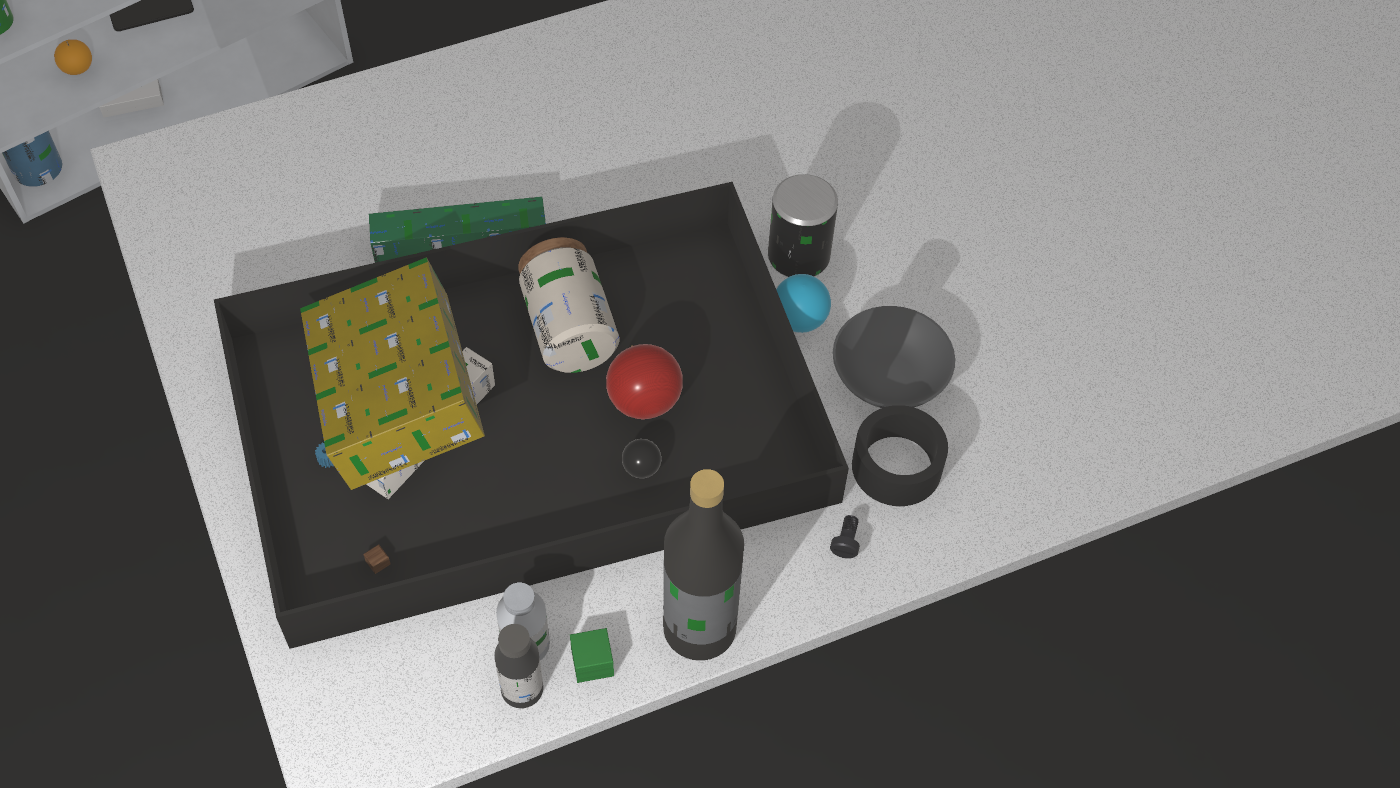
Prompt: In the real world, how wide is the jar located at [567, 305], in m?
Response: 0.08m.

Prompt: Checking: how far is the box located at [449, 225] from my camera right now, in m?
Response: 2.03m.

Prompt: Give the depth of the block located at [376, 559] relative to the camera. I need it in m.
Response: 1.82m.

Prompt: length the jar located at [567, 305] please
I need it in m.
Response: 0.15m.

